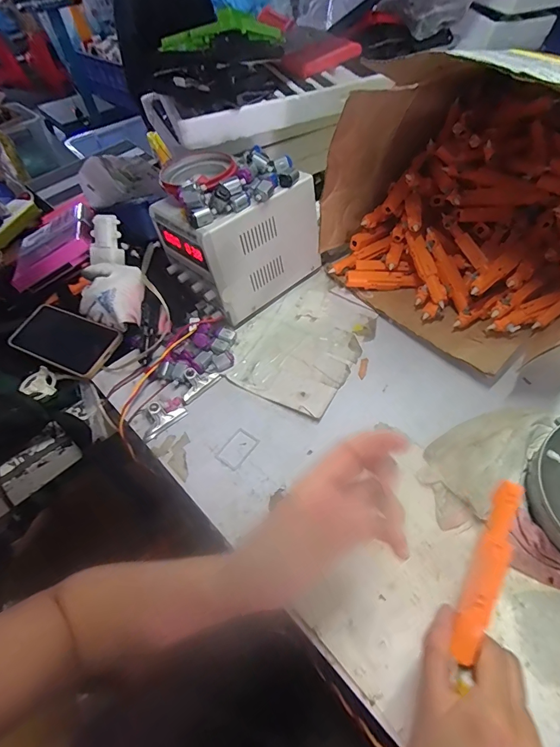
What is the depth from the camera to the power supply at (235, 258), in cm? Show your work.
Edge pixels: (161, 244), (317, 214)
Real size parallel to the image plane ~ 22.9 cm
Size in pixels = sqrt((317 - 161)**2 + (244 - 214)**2) = 159 px
Focal length ~ 400 px
Distance from the camera = focal length * real size / size in pixels = 400 * 22.9 / 159 = 57.6 cm
